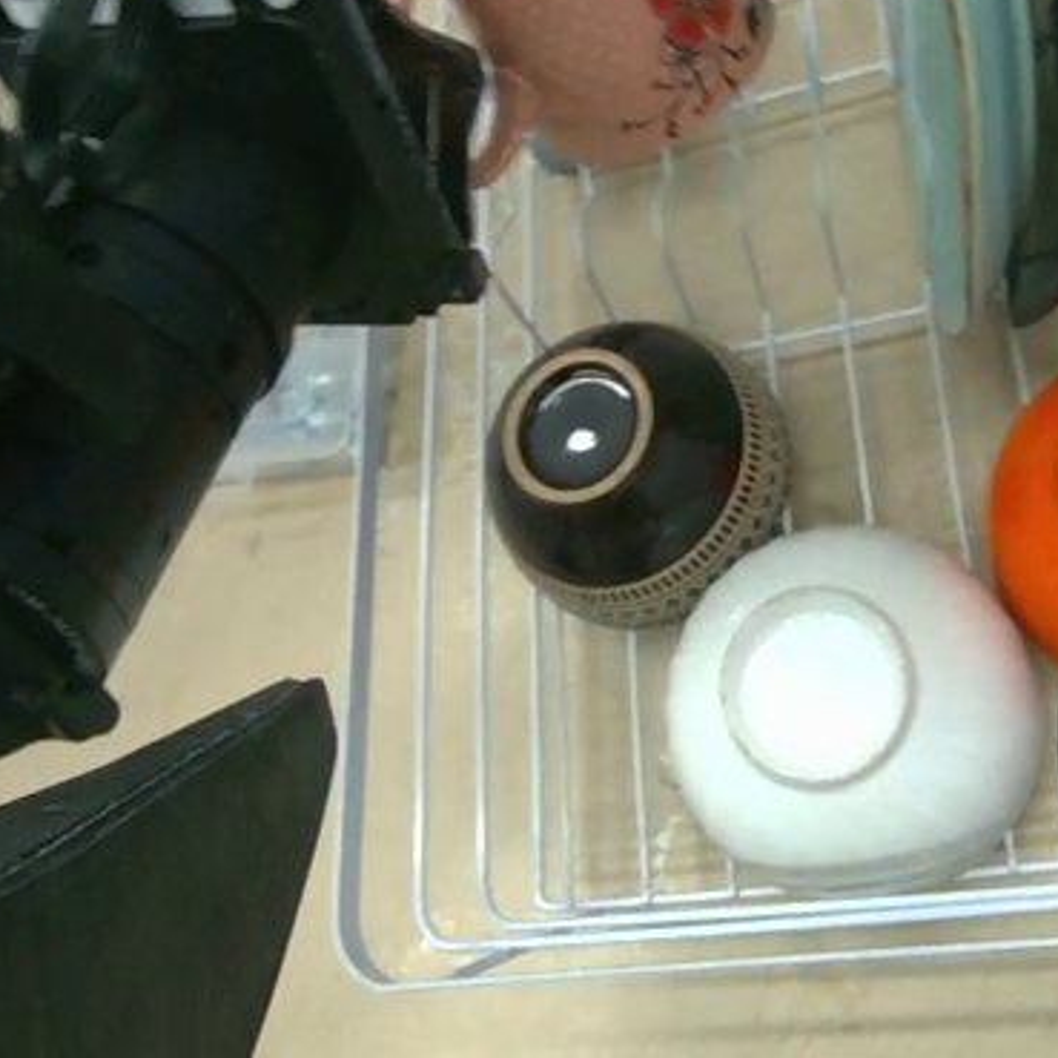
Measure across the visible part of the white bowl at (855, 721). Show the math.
Real size ≈ 10.3 cm
Opposite edges: (854, 529), (854, 890)
Apparent size = 890 − 529 = 361 px
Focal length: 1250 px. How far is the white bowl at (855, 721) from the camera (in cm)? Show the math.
Distance = focal length × real size / apparent size = 1250 × 10.3 / 361 = 35.7 cm
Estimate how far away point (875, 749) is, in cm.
33.6
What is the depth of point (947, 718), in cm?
34.3
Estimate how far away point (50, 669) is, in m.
0.19
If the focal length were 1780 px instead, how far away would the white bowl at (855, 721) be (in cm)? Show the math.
Distance = focal length × real size / apparent size = 1780 × 10.3 / 361 = 50.8 cm
